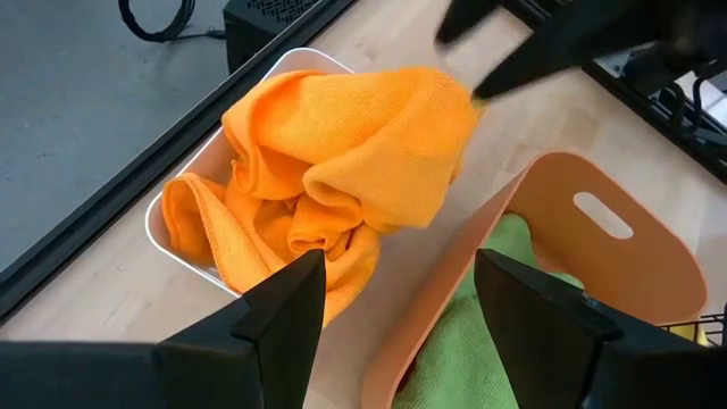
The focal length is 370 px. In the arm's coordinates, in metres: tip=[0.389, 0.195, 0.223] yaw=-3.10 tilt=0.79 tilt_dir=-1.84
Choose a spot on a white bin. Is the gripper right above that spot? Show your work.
White bin: at (156, 225)
Going straight down, the gripper lands at: (300, 331)
Error right in the picture: about -0.105 m
Error up in the picture: about 0.056 m
Picture right, in the arm's axes = (cos(yaw), sin(yaw)) = (cos(-3.10), sin(-3.10)) = (-0.999, -0.042)
Picture up, in the arm's axes = (-sin(yaw), cos(yaw)) = (0.042, -0.999)
Move = error right * picture right + error up * picture up = -0.105 * (-0.999, -0.042) + 0.056 * (0.042, -0.999) = (0.107, -0.052) m
Target = tip + move = (0.389, 0.195) + (0.107, -0.052) = (0.496, 0.143) m
Distance to move = sqrt(0.107^2 + (-0.052)^2) = 0.119 m
Lined up (within 0.02 m)? 0.119 >= 0.02, so no
